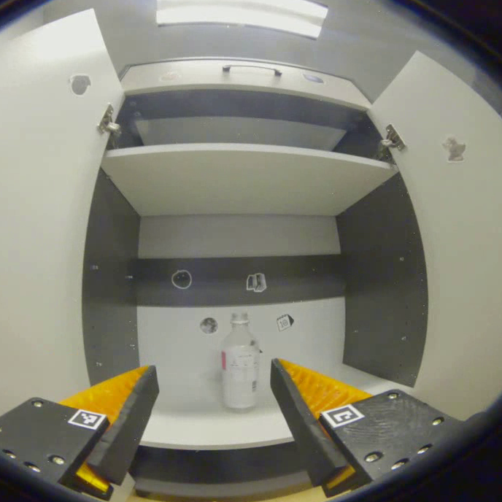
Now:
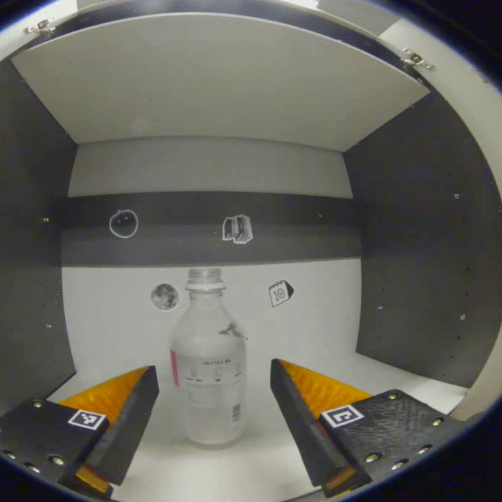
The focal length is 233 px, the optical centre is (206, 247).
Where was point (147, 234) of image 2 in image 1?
[197, 286]
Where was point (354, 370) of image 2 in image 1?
[341, 375]
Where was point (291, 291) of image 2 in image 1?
[292, 321]
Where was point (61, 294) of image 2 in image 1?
[136, 323]
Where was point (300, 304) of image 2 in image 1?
[299, 329]
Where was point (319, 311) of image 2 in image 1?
[312, 334]
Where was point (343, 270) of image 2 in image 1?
[331, 306]
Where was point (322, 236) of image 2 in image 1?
[315, 282]
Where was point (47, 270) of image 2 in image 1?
[126, 307]
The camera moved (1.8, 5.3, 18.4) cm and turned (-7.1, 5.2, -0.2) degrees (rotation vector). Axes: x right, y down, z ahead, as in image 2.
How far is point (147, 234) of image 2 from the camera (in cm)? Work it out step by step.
Same point in image 1: (197, 286)
Lens distortion: too large to triangulate
Depth by eye ~ 32.6 cm
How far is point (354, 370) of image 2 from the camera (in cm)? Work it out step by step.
Same point in image 1: (341, 375)
Lens distortion: too large to triangulate
Depth by eye ~ 28.6 cm
